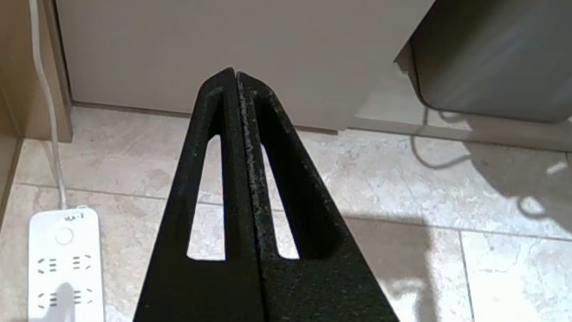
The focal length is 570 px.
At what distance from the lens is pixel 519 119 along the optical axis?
928mm

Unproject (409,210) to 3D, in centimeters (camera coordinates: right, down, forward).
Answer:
(17.1, 6.9, 86.4)

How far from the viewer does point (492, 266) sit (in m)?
0.86

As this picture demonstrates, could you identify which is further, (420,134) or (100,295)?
(420,134)

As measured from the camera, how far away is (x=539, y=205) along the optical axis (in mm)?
920

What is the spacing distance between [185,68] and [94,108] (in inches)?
7.41

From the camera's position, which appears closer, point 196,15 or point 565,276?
point 196,15

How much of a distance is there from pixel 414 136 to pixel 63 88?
1.748 ft

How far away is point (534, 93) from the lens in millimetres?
841

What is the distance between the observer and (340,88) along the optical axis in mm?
760

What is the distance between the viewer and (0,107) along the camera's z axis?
2.101 ft

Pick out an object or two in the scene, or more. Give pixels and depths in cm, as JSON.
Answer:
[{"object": "white power strip", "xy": [61, 296], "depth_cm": 66.8}]

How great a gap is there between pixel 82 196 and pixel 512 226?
0.62 m

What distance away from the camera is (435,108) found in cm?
89.3

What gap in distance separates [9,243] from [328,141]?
48.0cm

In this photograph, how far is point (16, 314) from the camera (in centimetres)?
67.9

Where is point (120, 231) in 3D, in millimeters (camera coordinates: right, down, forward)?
(-225, 95, 748)
